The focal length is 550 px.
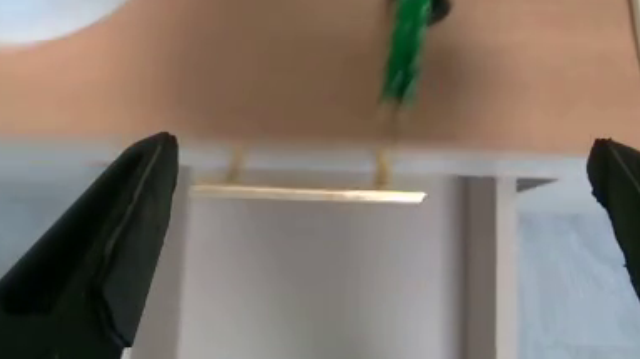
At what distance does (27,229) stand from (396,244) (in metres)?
0.723

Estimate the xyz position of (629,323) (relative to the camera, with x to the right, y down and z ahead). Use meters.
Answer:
(0.522, 0.243, 0.902)

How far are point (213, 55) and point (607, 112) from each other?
17.3 centimetres

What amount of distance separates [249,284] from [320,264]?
8.5 centimetres

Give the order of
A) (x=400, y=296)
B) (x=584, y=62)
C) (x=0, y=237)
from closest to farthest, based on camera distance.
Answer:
1. (x=584, y=62)
2. (x=400, y=296)
3. (x=0, y=237)

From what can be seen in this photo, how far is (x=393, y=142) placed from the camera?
0.234 meters

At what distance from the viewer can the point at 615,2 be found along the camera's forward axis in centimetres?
22.9

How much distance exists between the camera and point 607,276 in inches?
35.65

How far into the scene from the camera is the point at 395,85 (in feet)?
0.765

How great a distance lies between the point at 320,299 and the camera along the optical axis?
638mm

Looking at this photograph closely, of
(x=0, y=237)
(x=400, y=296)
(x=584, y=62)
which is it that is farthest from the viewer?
(x=0, y=237)

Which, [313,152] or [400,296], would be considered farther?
[400,296]

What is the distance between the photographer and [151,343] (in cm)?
55.9

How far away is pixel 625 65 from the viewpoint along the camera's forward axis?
0.750 feet

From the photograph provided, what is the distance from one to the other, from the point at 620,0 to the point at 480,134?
0.279 ft

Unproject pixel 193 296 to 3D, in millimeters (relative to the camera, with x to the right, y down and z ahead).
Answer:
(-143, 132, 630)

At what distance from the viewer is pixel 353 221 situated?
638 millimetres

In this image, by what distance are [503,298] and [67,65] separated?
0.384m

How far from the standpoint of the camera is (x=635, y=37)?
22.8 centimetres

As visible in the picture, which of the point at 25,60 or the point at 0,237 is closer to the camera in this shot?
the point at 25,60

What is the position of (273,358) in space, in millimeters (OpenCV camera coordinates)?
(-52, 203, 630)
